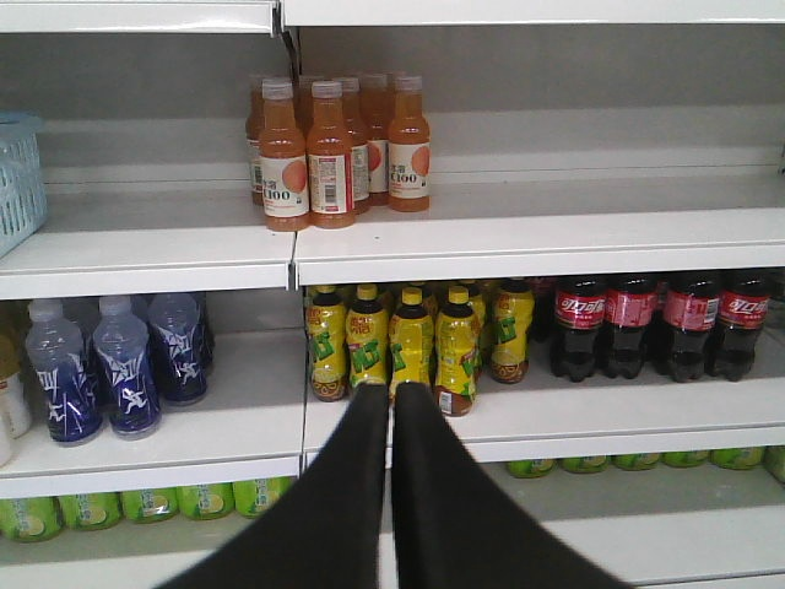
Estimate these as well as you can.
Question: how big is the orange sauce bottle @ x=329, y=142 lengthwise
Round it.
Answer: 0.20 metres

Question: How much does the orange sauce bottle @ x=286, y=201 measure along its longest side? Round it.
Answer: 0.20 metres

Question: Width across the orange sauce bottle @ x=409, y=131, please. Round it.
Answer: 0.06 metres

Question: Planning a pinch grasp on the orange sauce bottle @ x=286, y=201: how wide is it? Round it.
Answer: 0.06 metres

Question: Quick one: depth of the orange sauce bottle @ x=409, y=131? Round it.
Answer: 0.89 metres

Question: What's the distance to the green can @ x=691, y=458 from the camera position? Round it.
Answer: 1.18 metres

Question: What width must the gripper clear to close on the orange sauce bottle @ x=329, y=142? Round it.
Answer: 0.06 metres

